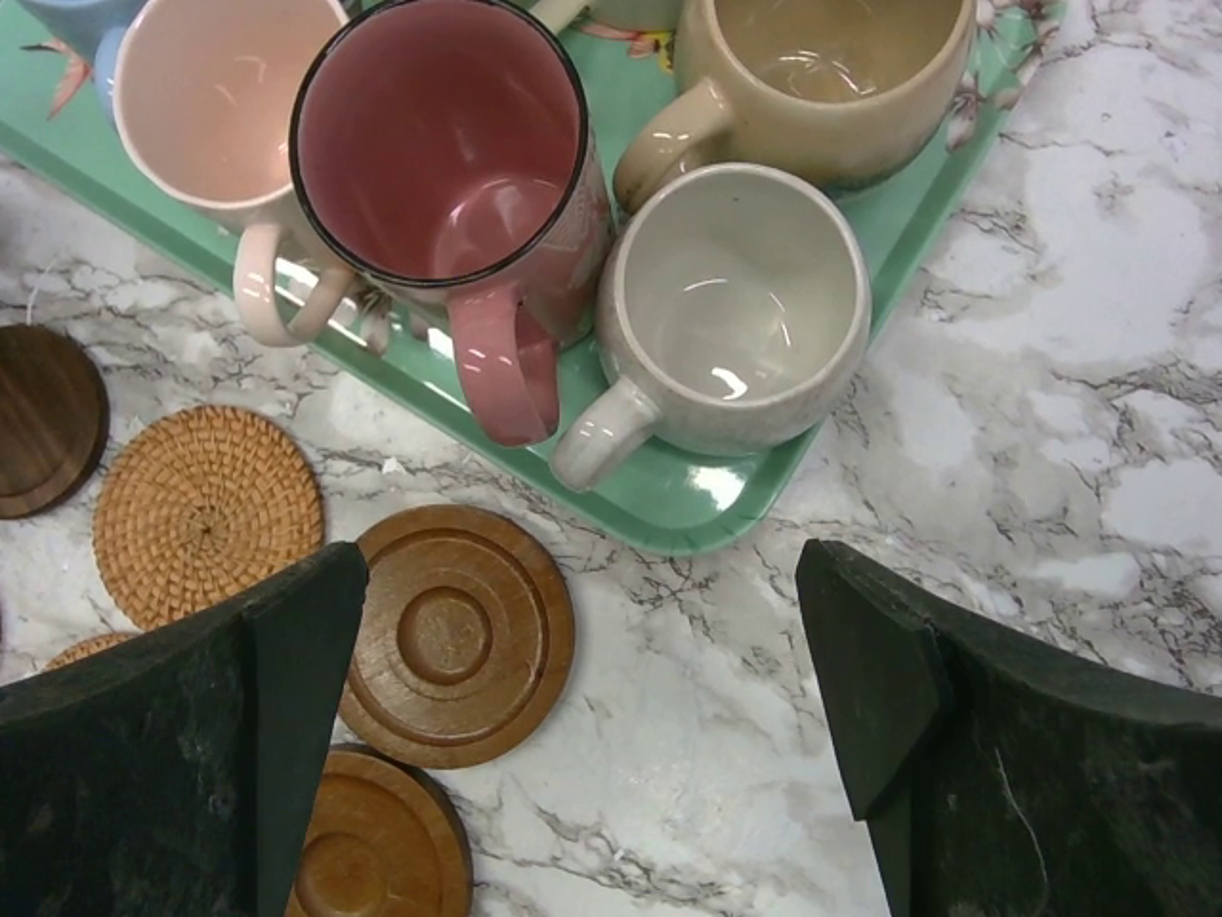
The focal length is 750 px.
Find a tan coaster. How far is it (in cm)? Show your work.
Location: (210, 505)
Edge pixels: (98, 557), (300, 456)
Apparent size = √((300 - 98)² + (557 - 456)²) = 226 px
Real size ≈ 10.4 cm
Depth = focal length × real size / apparent size = 750 × 10.4 / 226 = 34.5 cm
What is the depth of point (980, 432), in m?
0.310
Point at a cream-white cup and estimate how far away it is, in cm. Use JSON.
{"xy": [732, 325], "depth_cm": 31.3}
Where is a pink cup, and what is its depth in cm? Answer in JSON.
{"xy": [447, 172], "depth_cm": 28.8}
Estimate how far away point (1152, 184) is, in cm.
31.1
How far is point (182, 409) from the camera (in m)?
0.337
